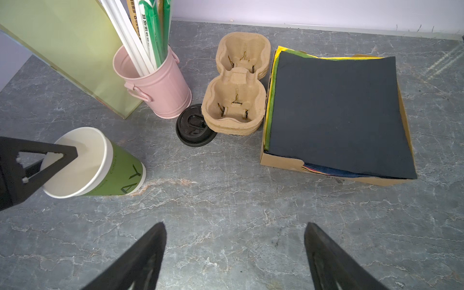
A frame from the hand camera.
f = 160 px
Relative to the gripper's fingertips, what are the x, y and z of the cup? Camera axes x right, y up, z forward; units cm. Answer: (-16.4, 0.5, 14.0)
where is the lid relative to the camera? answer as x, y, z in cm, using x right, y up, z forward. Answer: (-8.0, 2.1, 31.8)
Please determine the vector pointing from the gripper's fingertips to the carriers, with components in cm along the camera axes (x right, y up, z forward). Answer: (0.5, 11.4, 22.6)
